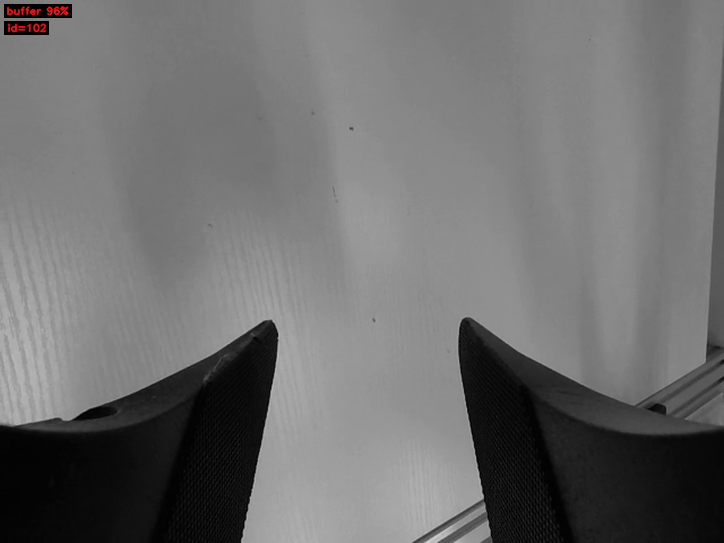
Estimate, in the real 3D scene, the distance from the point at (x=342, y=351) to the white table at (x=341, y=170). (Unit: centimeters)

12.7

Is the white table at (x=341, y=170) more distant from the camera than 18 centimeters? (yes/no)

yes

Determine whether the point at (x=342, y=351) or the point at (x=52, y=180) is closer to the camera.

point at (x=52, y=180)

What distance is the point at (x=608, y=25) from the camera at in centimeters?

43.4

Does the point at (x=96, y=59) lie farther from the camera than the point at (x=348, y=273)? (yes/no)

no

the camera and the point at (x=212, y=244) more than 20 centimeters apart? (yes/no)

yes

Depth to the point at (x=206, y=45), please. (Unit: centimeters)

24.8

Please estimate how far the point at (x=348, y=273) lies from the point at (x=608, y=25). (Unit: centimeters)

37.1

